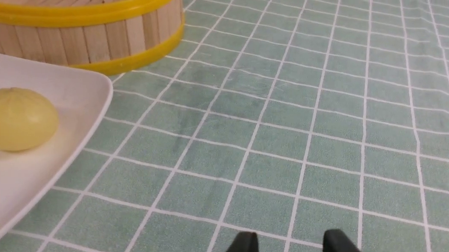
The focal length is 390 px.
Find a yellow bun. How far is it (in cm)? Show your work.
Pixel: (25, 111)
Endpoints: (26, 89), (26, 149)
Apparent size = 149 - 89 = 60 px
Real size ≈ 4.3 cm
Distance from the camera = focal length · real size / apparent size = 390 · 4.3 / 60 = 27.9 cm
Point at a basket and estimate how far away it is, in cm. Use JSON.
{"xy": [106, 36], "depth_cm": 35.6}
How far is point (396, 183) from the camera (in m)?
0.312
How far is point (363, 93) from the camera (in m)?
0.406
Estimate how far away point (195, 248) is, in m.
0.247
